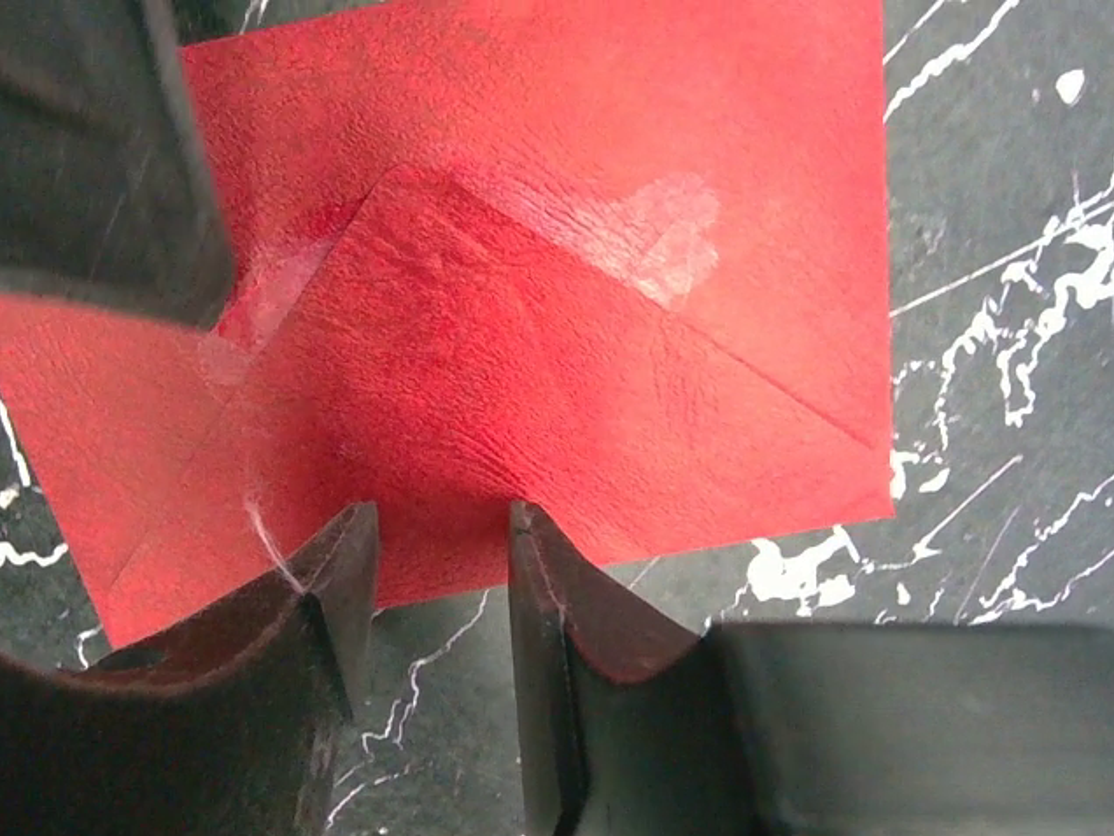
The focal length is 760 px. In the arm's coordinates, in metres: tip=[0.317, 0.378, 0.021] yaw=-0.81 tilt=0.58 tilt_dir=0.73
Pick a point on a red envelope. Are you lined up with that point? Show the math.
Red envelope: at (550, 191)
Where the gripper would land: (438, 513)
Error right in the picture ≈ 0.020 m
Error up in the picture ≈ 0.061 m
Picture right, in the arm's axes = (cos(yaw), sin(yaw)) = (cos(-0.81), sin(-0.81)) = (0.689, -0.724)
Picture up, in the arm's axes = (-sin(yaw), cos(yaw)) = (0.724, 0.689)
Move = error right * picture right + error up * picture up = 0.020 * (0.689, -0.724) + 0.061 * (0.724, 0.689) = (0.058, 0.028) m
New position = tip + move = (0.317, 0.378) + (0.058, 0.028) = (0.375, 0.406) m
Length of the move = sqrt(0.058^2 + 0.028^2) = 0.064 m
Lined up (within 0.02 m)? 0.064 >= 0.02, so no
